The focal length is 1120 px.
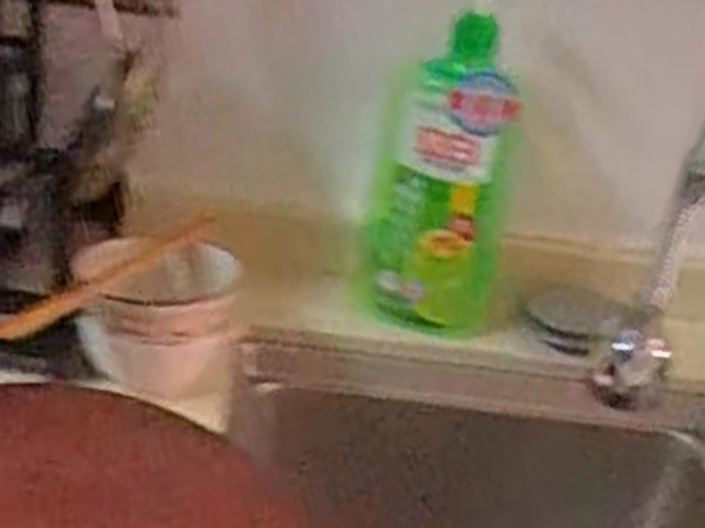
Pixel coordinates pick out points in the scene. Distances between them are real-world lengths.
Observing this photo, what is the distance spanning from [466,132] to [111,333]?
284mm

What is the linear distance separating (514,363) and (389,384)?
100mm

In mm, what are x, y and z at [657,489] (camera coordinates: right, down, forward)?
(245, 182, 907)

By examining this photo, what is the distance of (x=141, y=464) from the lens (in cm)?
63.3

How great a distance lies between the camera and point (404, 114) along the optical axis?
85.0 centimetres

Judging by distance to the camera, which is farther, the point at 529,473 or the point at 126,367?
the point at 529,473

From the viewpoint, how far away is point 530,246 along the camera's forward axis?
92.8 cm

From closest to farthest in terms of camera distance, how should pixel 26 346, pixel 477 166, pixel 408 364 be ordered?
pixel 26 346, pixel 477 166, pixel 408 364

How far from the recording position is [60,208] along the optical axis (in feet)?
2.569

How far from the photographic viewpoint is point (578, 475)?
3.011 feet

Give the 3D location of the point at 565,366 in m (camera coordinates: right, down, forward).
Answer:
(0.167, 0.080, 0.884)

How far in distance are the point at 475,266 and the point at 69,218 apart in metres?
0.315

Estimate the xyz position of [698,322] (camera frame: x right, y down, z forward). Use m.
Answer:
(0.273, 0.047, 0.891)

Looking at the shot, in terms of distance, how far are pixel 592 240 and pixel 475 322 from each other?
11.8 centimetres

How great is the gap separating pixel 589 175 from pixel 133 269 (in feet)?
1.249

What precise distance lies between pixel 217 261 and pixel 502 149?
0.729ft

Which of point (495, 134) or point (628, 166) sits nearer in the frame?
point (495, 134)

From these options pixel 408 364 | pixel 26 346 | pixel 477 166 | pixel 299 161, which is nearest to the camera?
pixel 26 346

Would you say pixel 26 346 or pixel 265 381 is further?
pixel 265 381

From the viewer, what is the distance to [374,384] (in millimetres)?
896

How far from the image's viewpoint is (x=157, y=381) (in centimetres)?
75.2

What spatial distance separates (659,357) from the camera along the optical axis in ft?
2.308

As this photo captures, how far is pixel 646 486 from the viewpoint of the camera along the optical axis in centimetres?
90.9
